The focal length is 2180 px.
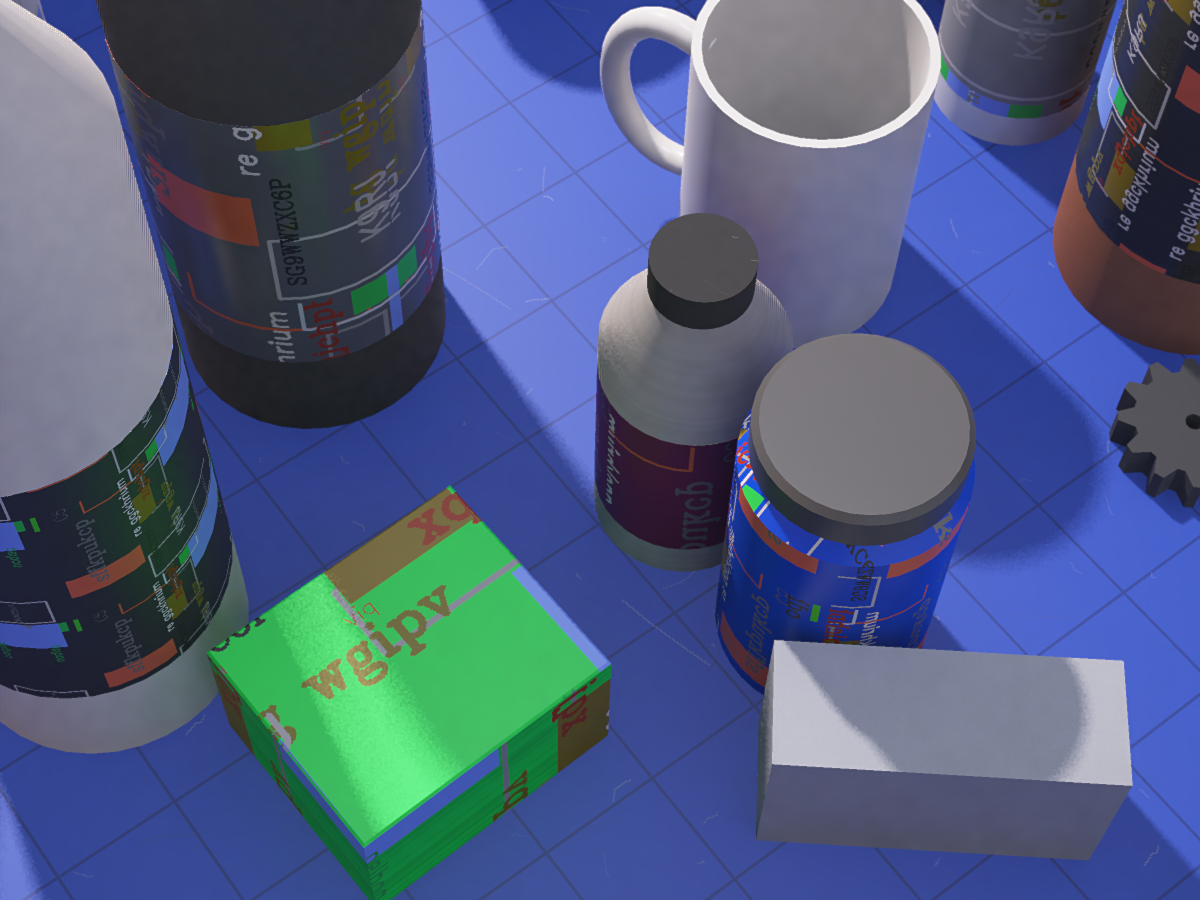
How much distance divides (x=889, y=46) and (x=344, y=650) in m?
0.26

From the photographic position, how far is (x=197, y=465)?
586 millimetres

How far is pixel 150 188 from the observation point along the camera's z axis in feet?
2.10

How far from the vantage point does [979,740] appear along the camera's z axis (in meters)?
0.60

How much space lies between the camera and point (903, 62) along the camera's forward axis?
27.24 inches

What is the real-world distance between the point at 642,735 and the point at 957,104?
26.5 cm

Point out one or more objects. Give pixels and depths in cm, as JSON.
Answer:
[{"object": "mug", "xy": [785, 183], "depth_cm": 66.0}, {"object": "box", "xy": [413, 693], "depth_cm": 61.1}]

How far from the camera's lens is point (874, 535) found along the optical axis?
569 mm

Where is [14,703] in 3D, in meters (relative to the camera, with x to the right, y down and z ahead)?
(-0.170, 0.074, 0.633)

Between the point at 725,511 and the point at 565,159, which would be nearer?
the point at 725,511

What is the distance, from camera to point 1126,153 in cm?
68.0

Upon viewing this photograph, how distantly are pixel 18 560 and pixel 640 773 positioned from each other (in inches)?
7.98

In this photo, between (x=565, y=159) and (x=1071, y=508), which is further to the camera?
(x=565, y=159)

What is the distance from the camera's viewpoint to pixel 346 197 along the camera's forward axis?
61.9 cm

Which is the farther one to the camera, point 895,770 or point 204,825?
point 204,825

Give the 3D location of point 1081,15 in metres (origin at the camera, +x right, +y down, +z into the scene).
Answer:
(0.160, -0.145, 0.726)

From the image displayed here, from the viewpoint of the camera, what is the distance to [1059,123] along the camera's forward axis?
778mm

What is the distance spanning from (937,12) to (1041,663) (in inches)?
11.82
